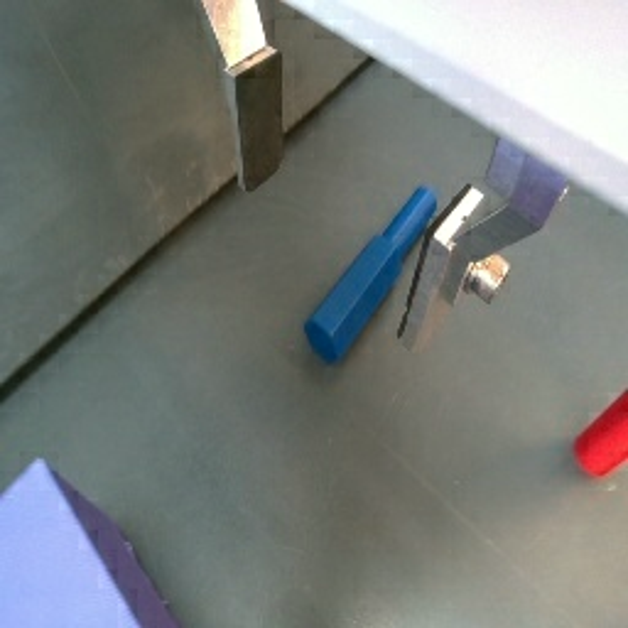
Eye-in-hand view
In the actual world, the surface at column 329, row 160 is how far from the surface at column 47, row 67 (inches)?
6 inches.
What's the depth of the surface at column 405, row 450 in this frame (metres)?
0.17 metres.
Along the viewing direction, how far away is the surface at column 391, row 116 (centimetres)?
28 centimetres.
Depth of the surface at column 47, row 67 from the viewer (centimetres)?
19 centimetres.
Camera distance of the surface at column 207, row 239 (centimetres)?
23 centimetres.
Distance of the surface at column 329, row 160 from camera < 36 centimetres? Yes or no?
Yes.
